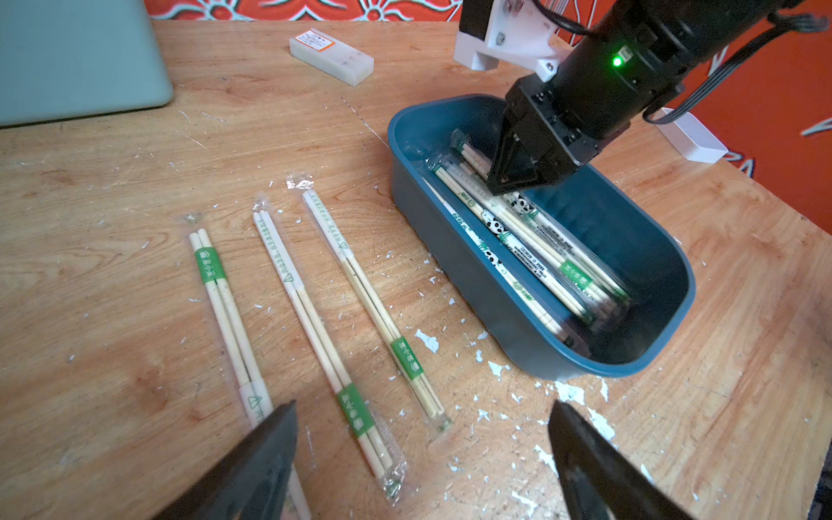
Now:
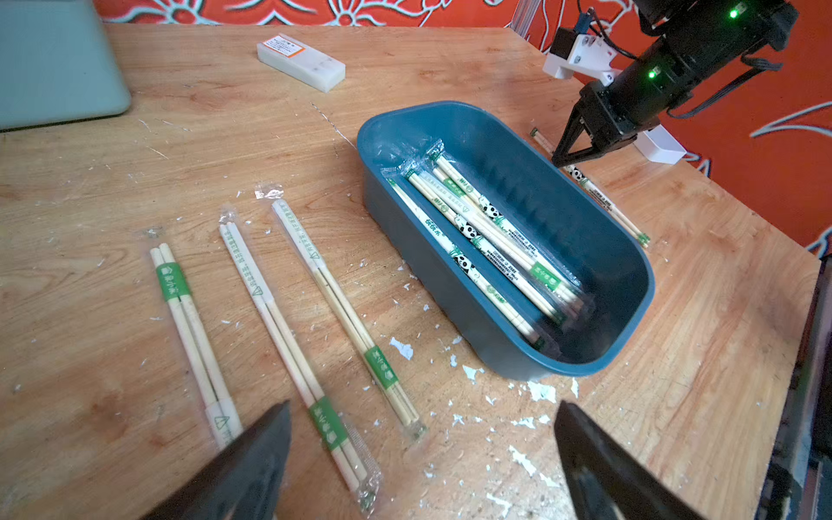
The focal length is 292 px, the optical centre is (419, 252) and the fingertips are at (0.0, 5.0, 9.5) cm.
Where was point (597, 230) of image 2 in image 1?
[632, 228]
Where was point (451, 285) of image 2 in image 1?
[479, 278]
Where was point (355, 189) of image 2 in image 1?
[382, 181]
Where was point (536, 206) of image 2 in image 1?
[566, 202]
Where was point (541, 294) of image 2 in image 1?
[570, 292]
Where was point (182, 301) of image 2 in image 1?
[218, 284]
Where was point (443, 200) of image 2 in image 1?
[471, 194]
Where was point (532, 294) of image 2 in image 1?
[560, 292]
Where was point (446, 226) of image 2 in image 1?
[473, 221]
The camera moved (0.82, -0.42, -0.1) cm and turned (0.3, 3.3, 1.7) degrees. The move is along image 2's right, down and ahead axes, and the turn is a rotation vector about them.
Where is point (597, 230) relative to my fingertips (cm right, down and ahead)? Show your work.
In image 1: (632, 228)
Lens distortion: small
With the camera's turn undone = (632, 228) rotated by (-0.3, -3.3, -1.7) degrees = (606, 225)
Parallax in x = 606 - 597 = 9 px, too small to triangulate
Depth by eye ≈ 26.5 cm
Right of the camera ≈ 16.2 cm
Down from the camera ≈ -1.8 cm
From the fingertips = (right, down, depth) - fingertips = (16.2, -1.8, 26.5) - (0.0, 5.0, 9.5) = (16.2, -6.8, 17.0) cm
Would closing now pinch that exact spot? no
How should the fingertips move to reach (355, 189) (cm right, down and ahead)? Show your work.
In image 1: (382, 181)
Lens distortion: small
With the camera's turn undone = (382, 181) rotated by (-0.3, -3.3, -1.7) degrees = (363, 183)
Parallax in x = 363 - 355 = 8 px, too small to triangulate
Depth by eye ≈ 29.1 cm
Right of the camera ≈ -6.5 cm
Down from the camera ≈ -5.9 cm
From the fingertips = (right, down, depth) - fingertips = (-6.5, -5.9, 29.1) - (0.0, 5.0, 9.5) = (-6.5, -10.9, 19.6) cm
Would closing now pinch that exact spot? no
